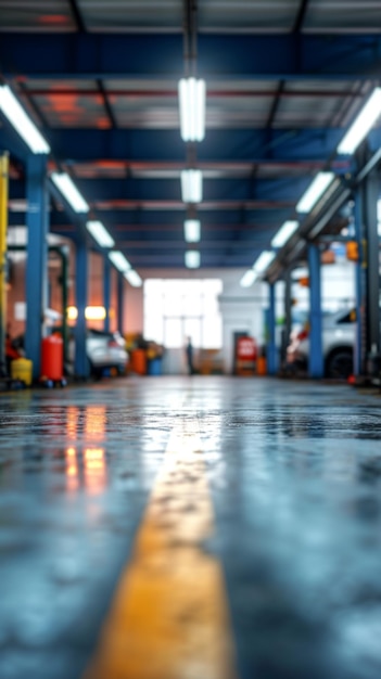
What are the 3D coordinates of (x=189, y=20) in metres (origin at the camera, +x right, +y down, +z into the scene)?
(-0.01, -4.04, 8.69)

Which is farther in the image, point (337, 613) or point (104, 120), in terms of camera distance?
point (104, 120)

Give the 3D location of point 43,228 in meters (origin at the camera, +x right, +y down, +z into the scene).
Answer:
(-2.65, -2.01, 12.42)

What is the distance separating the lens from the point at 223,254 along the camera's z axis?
25.8 meters

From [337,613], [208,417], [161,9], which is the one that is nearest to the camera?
[337,613]

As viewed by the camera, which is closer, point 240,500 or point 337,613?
point 337,613

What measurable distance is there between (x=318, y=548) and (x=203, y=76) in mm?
8912

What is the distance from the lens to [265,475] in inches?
81.9

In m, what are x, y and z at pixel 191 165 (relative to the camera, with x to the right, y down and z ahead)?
(0.02, -3.37, 13.30)

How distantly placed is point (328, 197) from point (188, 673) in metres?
14.1

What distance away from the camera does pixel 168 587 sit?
3.31 feet

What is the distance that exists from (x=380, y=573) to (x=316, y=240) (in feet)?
52.7

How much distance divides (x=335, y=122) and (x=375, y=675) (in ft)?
43.1

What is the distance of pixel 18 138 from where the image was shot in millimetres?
11516

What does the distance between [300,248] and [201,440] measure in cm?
1587

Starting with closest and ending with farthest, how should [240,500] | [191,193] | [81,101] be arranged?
1. [240,500]
2. [81,101]
3. [191,193]

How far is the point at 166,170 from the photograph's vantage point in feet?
51.7

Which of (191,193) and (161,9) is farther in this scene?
(191,193)

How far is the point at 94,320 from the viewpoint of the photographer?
29281mm

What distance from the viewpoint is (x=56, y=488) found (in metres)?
1.89

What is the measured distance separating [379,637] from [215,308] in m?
32.5

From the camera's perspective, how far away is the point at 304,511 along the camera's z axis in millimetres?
1579

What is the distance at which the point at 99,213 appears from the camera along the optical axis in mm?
18312
